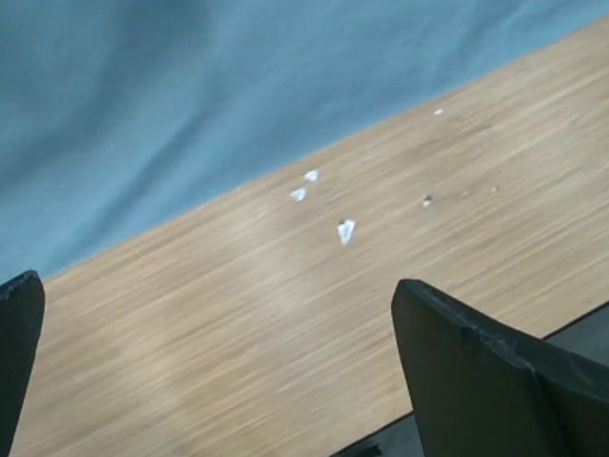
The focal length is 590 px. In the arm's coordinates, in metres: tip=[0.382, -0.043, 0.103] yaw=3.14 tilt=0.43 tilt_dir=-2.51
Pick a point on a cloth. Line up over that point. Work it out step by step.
Cloth: pixel (130, 32)
Where the gripper would land: (140, 129)
Error right in the image ≈ -0.001 m
Error up in the image ≈ 0.037 m
Image right, in the arm's axes = (cos(yaw), sin(yaw)) = (cos(3.14), sin(3.14)) = (-1.000, 0.002)
Image up, in the arm's axes = (-sin(yaw), cos(yaw)) = (-0.002, -1.000)
Move = error right · image right + error up · image up = -0.001 · (-1.000, 0.002) + 0.037 · (-0.002, -1.000) = (0.001, -0.037) m
New position = tip + move = (0.382, -0.043) + (0.001, -0.037) = (0.383, -0.080) m
Length of the move = √(0.001² + (-0.037)²) = 0.037 m
Lined up already (within 0.02 m)? 0.037 ≥ 0.02, so no
